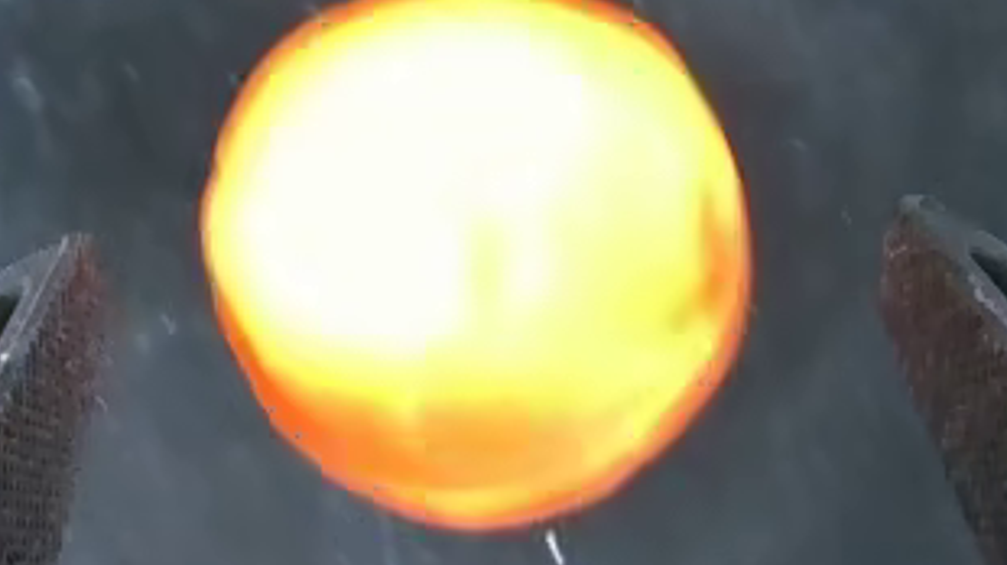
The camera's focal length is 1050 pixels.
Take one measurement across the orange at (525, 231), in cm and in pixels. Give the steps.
True size ≈ 6.2 cm
Endpoints: (225, 332), (731, 163)
Apparent size = sqrt((731 - 225)^2 + (332 - 163)^2) = 533 px
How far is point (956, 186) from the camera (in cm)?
17.8
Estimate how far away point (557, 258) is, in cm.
11.1
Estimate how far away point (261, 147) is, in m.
0.117
